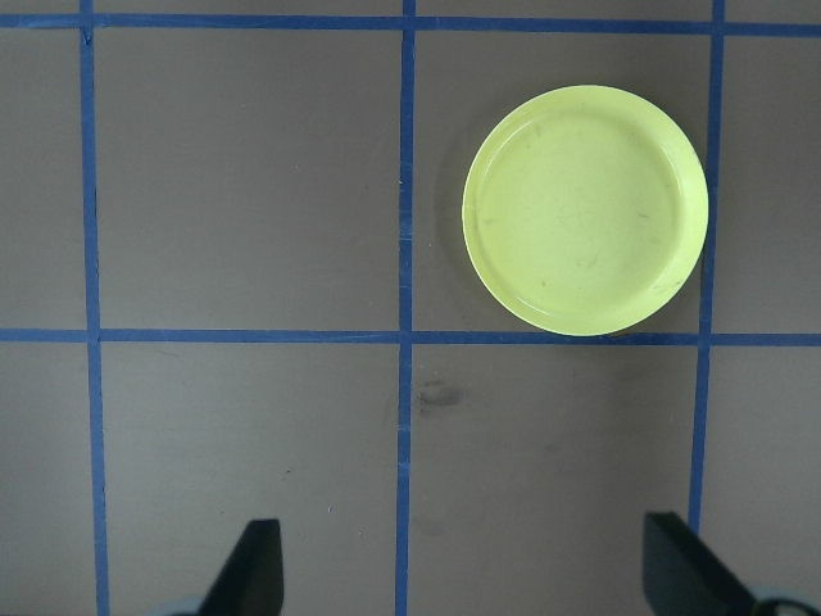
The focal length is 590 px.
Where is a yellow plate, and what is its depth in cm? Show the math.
Location: (585, 202)
Opposite edges: (584, 86), (584, 334)
Span in the image = 334 - 86 = 248 px
Real span ≈ 18.6 cm
Distance from the camera = focal length · real span / span in the image = 590 · 18.6 / 248 = 44.2 cm
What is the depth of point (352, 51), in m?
0.449
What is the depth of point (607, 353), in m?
0.472
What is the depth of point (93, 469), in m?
0.475
